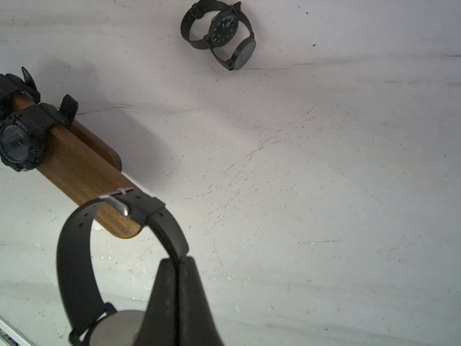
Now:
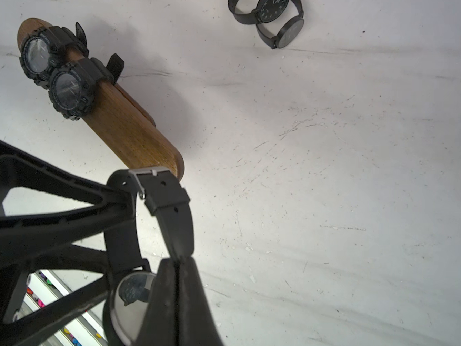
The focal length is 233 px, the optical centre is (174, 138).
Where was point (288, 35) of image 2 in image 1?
[242, 56]
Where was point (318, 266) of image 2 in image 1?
[301, 285]
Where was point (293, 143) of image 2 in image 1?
[261, 162]
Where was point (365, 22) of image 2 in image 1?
[314, 36]
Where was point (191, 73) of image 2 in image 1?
[152, 103]
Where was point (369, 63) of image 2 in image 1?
[323, 75]
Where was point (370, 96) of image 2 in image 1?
[328, 107]
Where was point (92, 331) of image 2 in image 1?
out of view
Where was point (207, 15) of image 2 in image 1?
[162, 42]
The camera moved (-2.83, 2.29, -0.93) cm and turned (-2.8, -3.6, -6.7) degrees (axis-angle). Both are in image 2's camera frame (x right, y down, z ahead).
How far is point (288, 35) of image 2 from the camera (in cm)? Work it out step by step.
In image 1: (242, 56)
Lens distortion: small, but non-square pixels can throw off triangulation
Estimated depth ~ 29.6 cm
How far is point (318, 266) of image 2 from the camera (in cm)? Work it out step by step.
In image 1: (301, 285)
Lens distortion: small, but non-square pixels can throw off triangulation
Estimated depth ~ 29.9 cm
